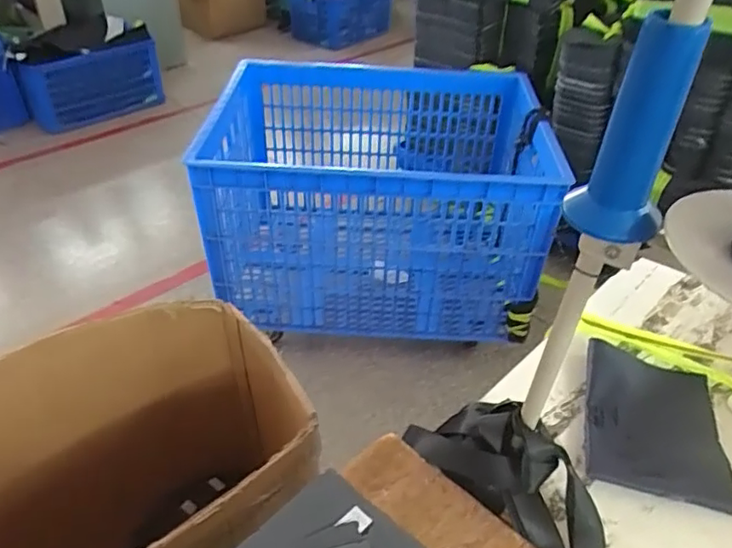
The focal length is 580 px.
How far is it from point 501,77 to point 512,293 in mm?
660

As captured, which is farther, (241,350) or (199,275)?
(199,275)

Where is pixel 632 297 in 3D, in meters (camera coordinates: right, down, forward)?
(0.340, 0.030, 0.744)

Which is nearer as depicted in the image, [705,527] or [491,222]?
[705,527]

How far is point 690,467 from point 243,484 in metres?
0.489

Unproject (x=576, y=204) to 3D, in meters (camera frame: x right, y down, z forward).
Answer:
(0.134, -0.044, 0.372)

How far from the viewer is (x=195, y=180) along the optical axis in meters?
1.346

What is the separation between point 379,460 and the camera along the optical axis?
542 millimetres

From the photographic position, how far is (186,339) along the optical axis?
3.182 feet

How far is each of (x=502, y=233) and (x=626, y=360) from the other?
29.62 inches

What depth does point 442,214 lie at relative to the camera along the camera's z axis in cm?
132.8

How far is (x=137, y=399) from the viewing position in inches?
38.98

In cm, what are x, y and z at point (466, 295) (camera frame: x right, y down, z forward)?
(26.3, 5.7, 153.5)

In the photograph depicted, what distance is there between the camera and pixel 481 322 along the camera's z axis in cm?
160.5

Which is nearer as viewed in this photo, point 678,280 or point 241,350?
point 678,280

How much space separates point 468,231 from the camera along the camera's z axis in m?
1.363

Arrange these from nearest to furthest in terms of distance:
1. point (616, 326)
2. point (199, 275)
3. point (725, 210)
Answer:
point (725, 210) → point (616, 326) → point (199, 275)

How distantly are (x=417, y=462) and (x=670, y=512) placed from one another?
226 millimetres

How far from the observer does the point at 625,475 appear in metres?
0.538

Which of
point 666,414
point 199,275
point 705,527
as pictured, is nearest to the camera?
point 705,527

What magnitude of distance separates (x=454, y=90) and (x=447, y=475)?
1.438 meters

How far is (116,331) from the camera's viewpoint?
0.921 m

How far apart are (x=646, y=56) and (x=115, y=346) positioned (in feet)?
2.840
